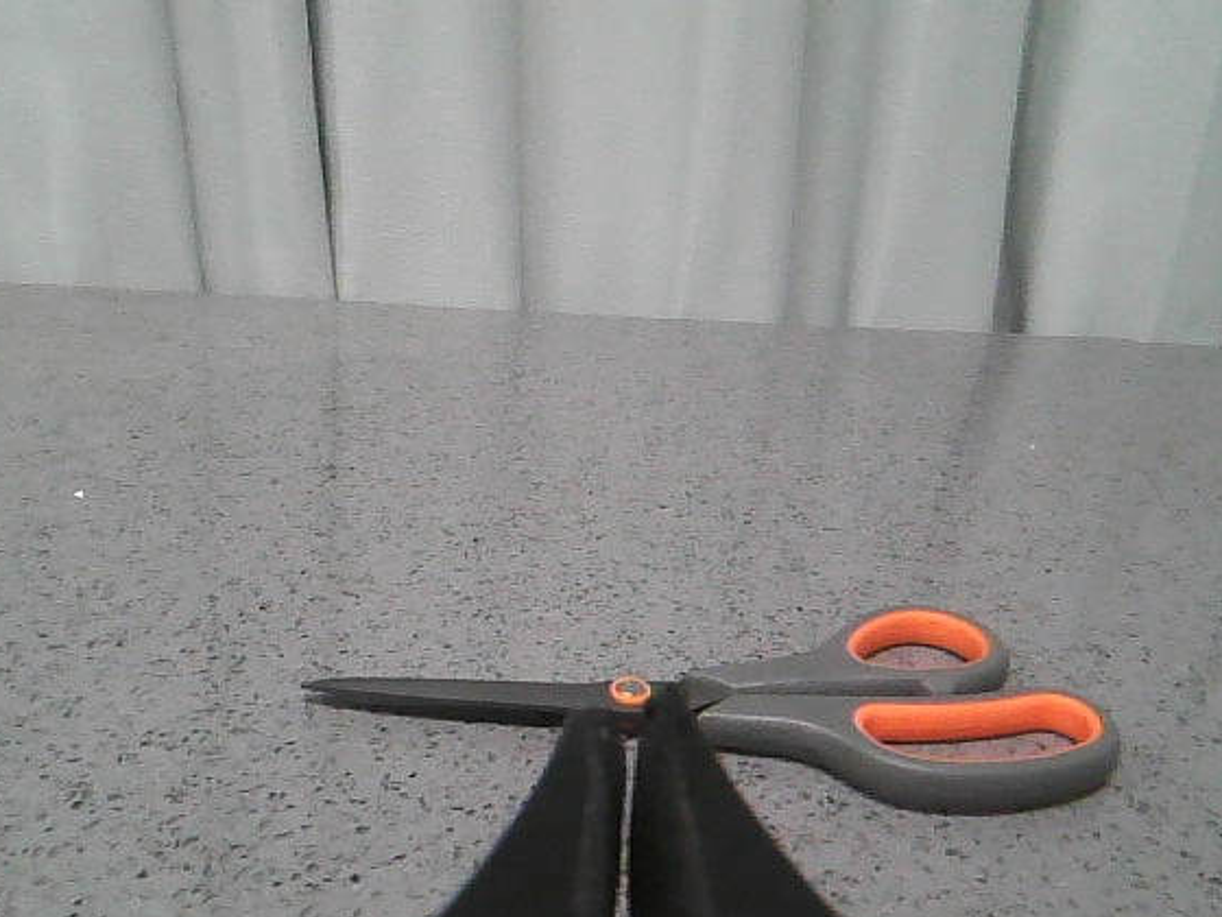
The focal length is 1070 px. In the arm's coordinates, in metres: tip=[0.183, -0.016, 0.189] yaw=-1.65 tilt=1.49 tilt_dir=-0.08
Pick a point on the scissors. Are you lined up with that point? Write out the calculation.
Scissors: pixel (808, 701)
Going straight down, the gripper lands: below the image
Gap right in the image ≈ 0.052 m
Gap up in the image ≈ 0.132 m
Image right, in the arm's axes = (cos(yaw), sin(yaw)) = (cos(-1.65), sin(-1.65)) = (-0.079, -0.997)
Image up, in the arm's axes = (-sin(yaw), cos(yaw)) = (0.997, -0.079)
Move = gap right × image right + gap up × image up = 0.052 × (-0.079, -0.997) + 0.132 × (0.997, -0.079) = (0.127, -0.062) m
Goal = tip + move = (0.183, -0.016) + (0.127, -0.062) = (0.310, -0.078) m
Distance to move = √(0.127² + (-0.062)²) = 0.141 m
Lined up (within 0.02 m)? 0.141 ≥ 0.02, so no
